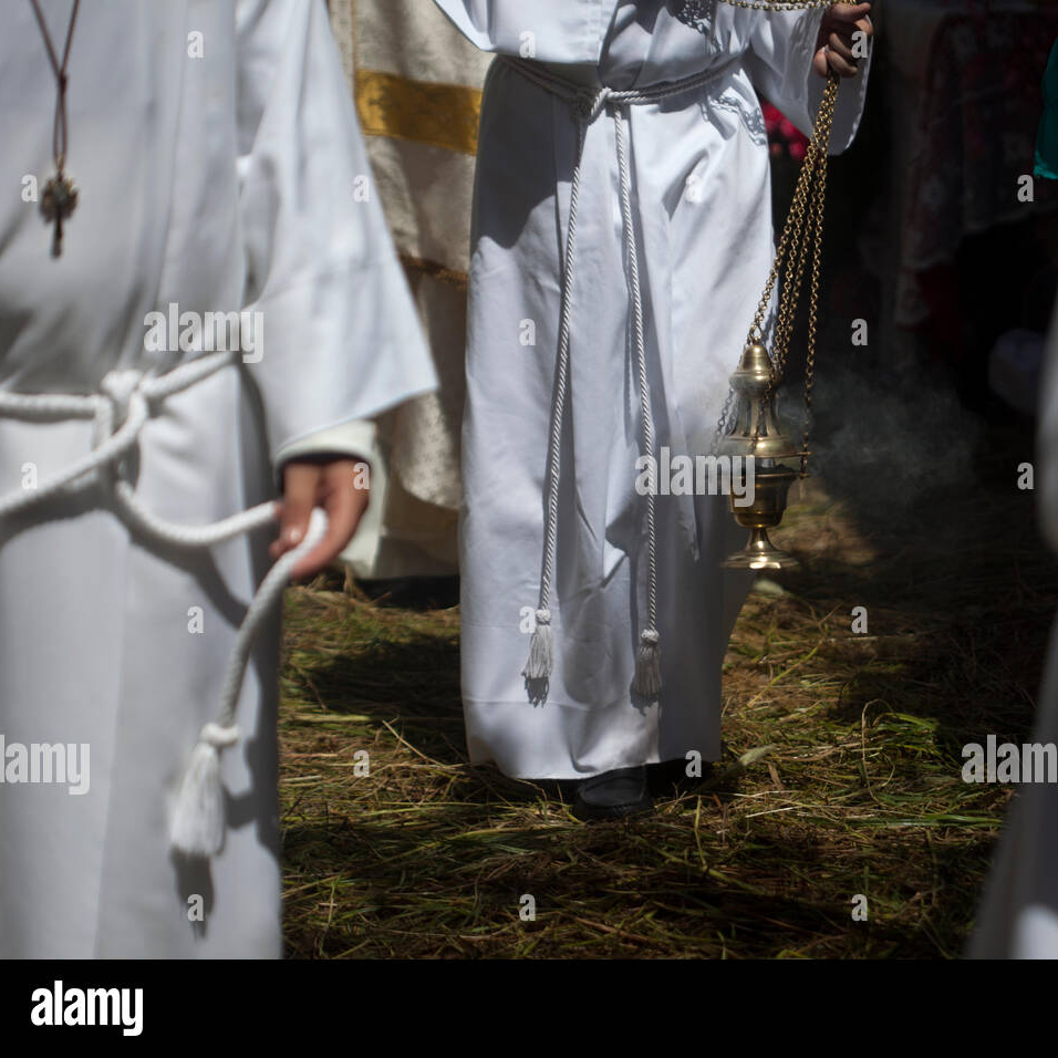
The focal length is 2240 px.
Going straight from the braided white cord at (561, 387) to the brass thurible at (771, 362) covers 0.32 m.
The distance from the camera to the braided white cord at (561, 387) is 2.95 m.
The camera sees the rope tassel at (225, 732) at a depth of 1.99 m.
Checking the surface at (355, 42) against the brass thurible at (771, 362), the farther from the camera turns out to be the surface at (355, 42).
